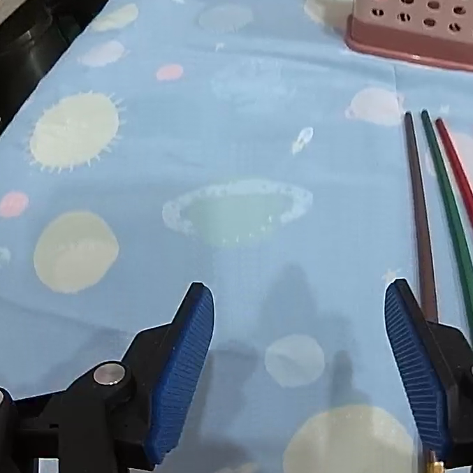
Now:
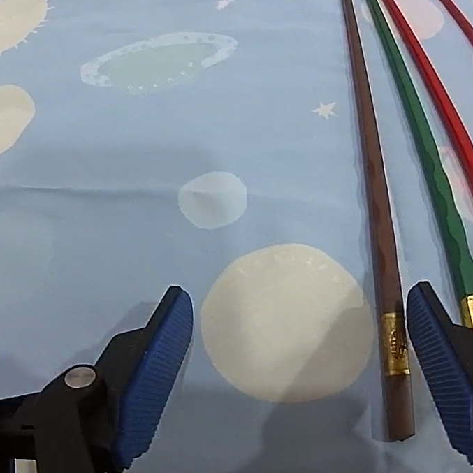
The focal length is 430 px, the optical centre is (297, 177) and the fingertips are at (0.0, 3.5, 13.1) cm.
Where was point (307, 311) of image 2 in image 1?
[361, 455]
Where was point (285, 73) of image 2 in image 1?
[357, 236]
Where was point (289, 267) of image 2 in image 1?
[353, 422]
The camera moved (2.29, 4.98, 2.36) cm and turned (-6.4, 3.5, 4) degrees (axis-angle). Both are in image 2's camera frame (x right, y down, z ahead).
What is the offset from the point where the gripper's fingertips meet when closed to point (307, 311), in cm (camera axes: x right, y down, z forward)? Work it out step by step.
Same point in image 1: (361, 455)
Lens distortion: too large to triangulate
Depth by eye ≈ 13.0 cm
Right of the camera = (x − centre x) × depth ÷ focal length = (307 − 297) × 13.0 ÷ 430 = 0.3 cm
Down from the camera = (y − centre y) × depth ÷ focal length = (311 − 177) × 13.0 ÷ 430 = 4.1 cm
Offset = (right, down, depth) − fingertips = (0.3, 4.1, 13.0) − (0.0, 3.5, 13.1) = (0.3, 0.6, -0.1) cm
Between the fingers? yes
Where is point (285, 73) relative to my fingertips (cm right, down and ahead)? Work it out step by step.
Same point in image 1: (357, 236)
Lens distortion: small
With the camera's turn undone = (357, 236) rotated by (6.4, -3.5, -4) degrees = (332, 184)
Disparity in y = 184 − 73 = 111 px
Pixels from centre = 184 − 177 = 7 px
Depth = (focal length × move down − pixels from centre × move ahead) ÷ disparity = (430 × 4.98 − 7 × 2.36) ÷ 111 = (2141.4 − 16.52) ÷ 111 = 2124.88 ÷ 111 = 19.1 cm
Right of the camera = (x − centre x) × depth ÷ focal length = (285 − 297) × 19.1 ÷ 430 = -0.5 cm
Down from the camera = (y − centre y) × depth ÷ focal length = (73 − 177) × 19.1 ÷ 430 = -4.6 cm
Offset = (right, down, depth) − fingertips = (-0.5, -4.6, 19.1) − (0.0, 3.5, 13.1) = (-0.5, -8.1, 6.0) cm
Between the fingers? no
